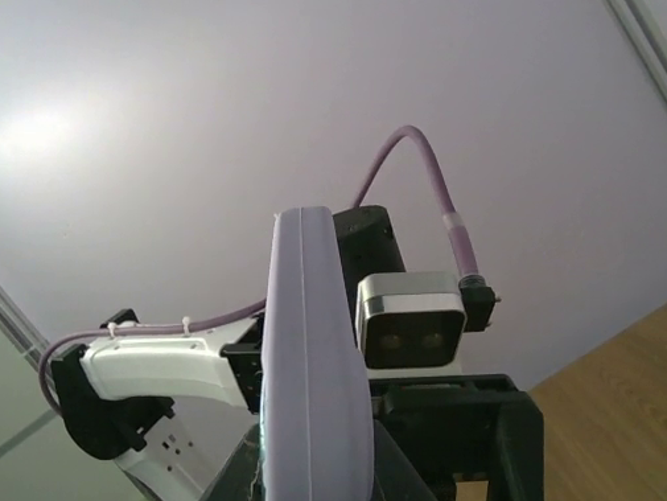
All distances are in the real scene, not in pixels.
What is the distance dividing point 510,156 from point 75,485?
92.5cm

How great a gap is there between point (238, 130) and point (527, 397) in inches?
24.83

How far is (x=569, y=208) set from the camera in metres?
0.80

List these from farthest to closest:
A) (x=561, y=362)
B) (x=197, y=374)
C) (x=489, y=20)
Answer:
(x=561, y=362), (x=489, y=20), (x=197, y=374)

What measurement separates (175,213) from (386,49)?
1.308ft

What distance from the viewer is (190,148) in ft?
2.56

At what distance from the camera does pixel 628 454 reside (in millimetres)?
568

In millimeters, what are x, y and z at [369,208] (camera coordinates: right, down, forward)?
(22, -27, 331)

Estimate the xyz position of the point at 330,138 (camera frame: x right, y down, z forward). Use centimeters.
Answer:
(-0.5, -16.6, 77.8)

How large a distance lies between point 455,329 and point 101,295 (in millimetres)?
739

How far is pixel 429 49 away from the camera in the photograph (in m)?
0.76

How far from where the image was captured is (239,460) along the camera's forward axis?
7.6cm

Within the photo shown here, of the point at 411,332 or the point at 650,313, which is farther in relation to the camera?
the point at 650,313

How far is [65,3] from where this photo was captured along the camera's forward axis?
29.39 inches

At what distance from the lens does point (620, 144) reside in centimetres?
78.0

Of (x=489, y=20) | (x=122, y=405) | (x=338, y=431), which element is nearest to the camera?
(x=338, y=431)

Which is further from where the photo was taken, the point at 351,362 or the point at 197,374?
the point at 197,374

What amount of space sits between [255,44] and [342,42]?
126 mm

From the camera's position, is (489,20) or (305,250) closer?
(305,250)

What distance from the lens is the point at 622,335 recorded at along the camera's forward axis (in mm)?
758

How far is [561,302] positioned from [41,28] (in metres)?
0.89

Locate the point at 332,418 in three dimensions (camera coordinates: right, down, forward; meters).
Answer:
(0.000, 0.024, 0.072)

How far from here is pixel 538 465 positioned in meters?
0.22
